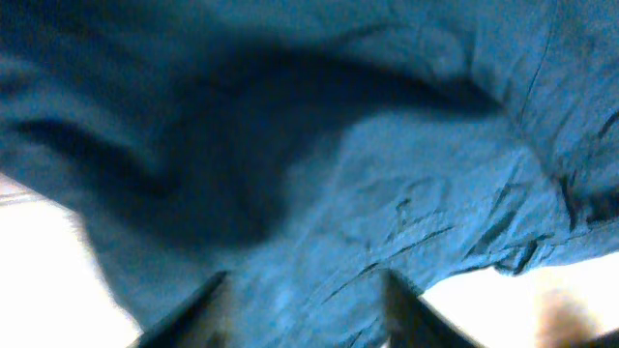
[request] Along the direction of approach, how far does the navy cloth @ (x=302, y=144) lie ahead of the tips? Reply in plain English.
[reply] The remaining forward travel before the fingers are even with the navy cloth is 0.091 m.
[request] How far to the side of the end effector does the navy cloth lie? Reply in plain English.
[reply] The horizontal offset in the image from the tool tip to the navy cloth is 0.004 m to the left.
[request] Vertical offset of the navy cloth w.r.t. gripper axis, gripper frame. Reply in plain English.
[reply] Relative to where the jaws point in the wrist view, the navy cloth is 0.011 m up.
